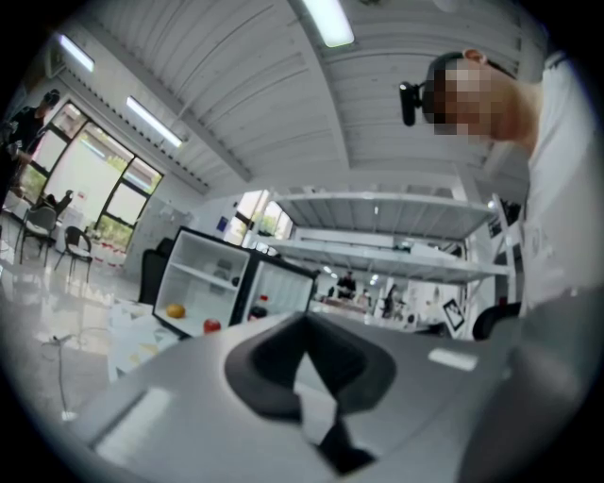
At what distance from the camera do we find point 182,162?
2524mm

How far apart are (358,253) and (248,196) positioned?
201.59 inches

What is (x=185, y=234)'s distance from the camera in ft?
1.82

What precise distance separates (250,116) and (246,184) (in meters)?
1.48

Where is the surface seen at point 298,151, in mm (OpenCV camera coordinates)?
(-66, -1314, 1866)

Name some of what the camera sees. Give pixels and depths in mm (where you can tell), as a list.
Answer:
- red fruit (211, 326): 484 mm
- orange fruit (175, 310)

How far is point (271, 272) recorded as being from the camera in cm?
57.8

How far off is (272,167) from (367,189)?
1847 millimetres

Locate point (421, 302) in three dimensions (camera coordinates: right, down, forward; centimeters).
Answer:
(323.4, 166.6, 306.9)

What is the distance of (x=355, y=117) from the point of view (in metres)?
1.18

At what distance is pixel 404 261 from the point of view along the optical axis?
27.48 inches

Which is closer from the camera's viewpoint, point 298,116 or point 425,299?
point 298,116

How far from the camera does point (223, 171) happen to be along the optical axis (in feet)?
8.77

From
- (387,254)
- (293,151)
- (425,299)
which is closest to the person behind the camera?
(387,254)

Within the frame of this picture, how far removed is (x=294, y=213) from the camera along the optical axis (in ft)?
4.93

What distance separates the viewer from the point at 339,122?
45.61 inches

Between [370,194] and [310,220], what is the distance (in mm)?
782

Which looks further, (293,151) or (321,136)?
(293,151)
